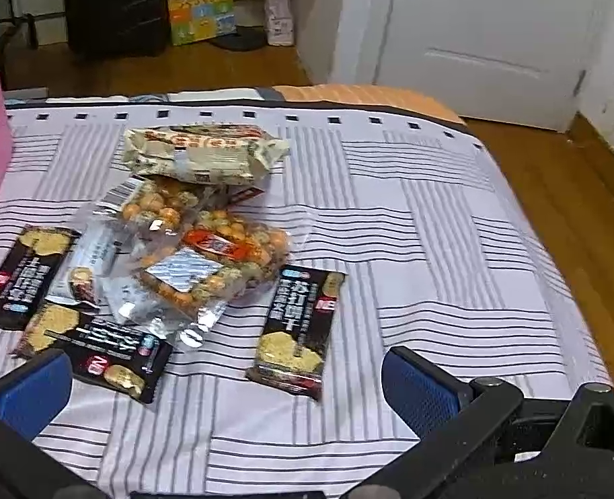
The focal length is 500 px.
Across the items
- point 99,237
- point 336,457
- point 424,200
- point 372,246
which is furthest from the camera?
point 424,200

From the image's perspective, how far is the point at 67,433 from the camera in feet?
0.968

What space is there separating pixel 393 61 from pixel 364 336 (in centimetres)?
122.2

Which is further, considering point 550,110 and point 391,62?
point 550,110

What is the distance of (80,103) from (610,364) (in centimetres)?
117.5

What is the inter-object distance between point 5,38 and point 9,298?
4.479 ft

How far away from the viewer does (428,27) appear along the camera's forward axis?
1.352 metres

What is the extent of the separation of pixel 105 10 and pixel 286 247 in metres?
1.411

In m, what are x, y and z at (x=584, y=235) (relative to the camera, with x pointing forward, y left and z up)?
(1.296, -0.811, 0.038)

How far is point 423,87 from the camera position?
4.916ft

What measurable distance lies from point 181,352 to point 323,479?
0.138 m

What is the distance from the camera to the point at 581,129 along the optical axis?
162.1cm

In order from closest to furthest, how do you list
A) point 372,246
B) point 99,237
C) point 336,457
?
point 336,457 < point 99,237 < point 372,246

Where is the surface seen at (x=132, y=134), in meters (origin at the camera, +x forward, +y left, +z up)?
(0.408, 0.149, 0.100)

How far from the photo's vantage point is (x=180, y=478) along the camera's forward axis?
29.0 cm

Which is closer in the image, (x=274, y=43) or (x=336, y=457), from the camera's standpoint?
(x=336, y=457)

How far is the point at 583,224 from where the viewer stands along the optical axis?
133.0 cm

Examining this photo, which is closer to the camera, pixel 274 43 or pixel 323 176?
pixel 323 176

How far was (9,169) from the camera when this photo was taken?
19.05 inches

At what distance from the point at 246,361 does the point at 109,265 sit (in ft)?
0.456

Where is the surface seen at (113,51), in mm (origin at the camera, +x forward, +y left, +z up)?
(1535, 643, 685)

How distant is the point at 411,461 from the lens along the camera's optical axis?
0.223 feet

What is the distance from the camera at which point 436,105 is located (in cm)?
71.5
